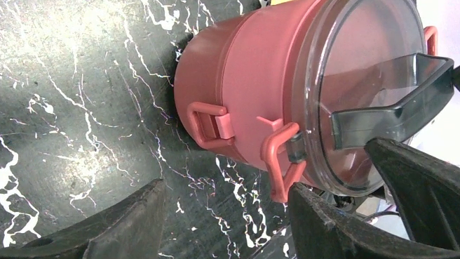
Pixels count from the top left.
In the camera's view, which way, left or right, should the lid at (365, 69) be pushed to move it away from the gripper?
right
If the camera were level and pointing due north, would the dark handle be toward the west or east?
east
